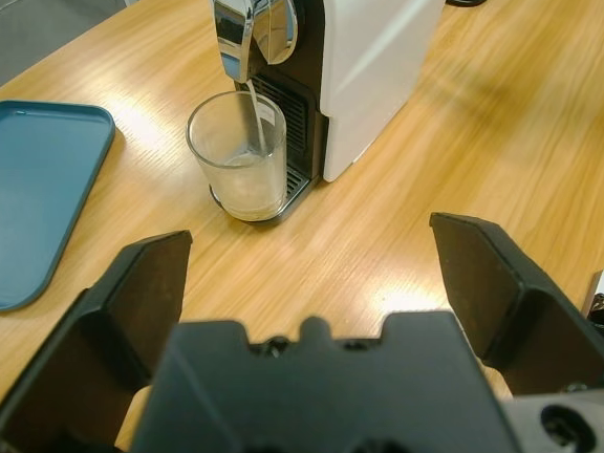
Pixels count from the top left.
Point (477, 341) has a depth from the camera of 3.4 inches.
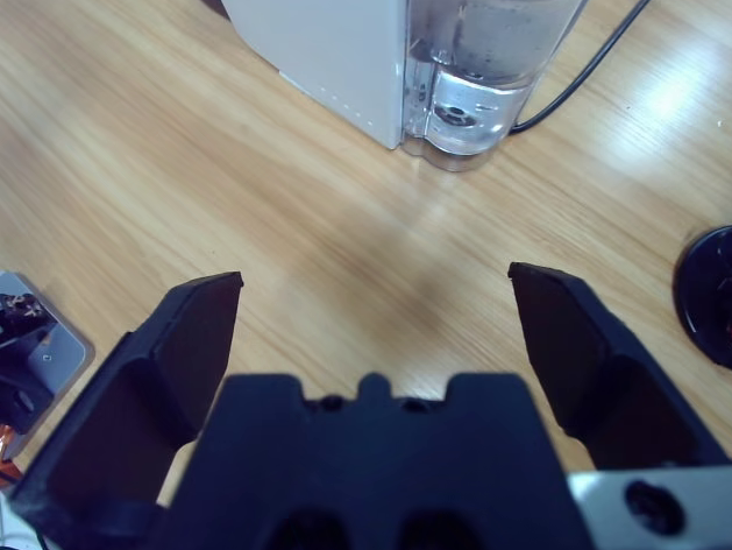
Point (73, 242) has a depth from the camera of 11.5 inches.
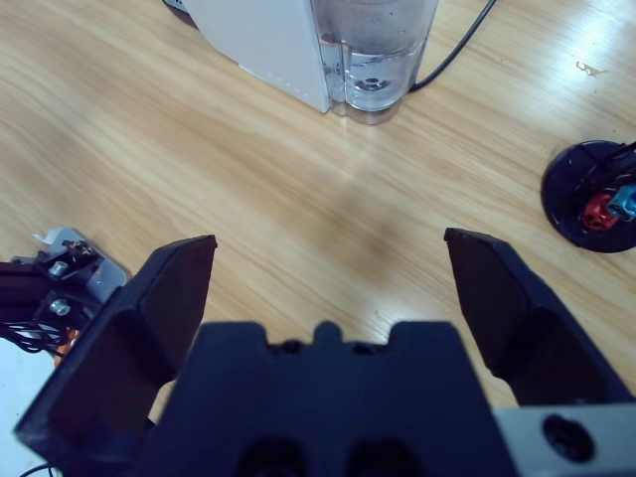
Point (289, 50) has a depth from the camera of 10.1 inches.
